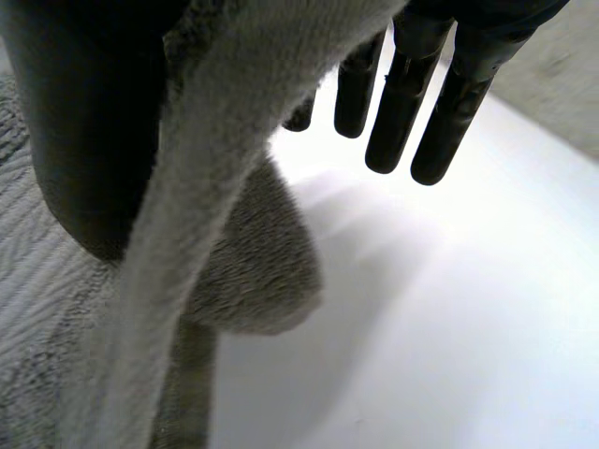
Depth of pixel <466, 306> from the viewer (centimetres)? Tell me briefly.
31.2 cm or so.
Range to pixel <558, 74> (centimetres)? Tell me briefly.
Close to 50.5 cm.
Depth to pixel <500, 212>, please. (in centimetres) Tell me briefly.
39.1 cm.
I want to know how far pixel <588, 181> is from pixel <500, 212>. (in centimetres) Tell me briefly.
They're about 17.5 cm apart.
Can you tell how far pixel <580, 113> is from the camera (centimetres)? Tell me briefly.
Its depth is about 50.5 cm.
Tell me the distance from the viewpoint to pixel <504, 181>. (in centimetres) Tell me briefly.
It's 42.4 cm away.
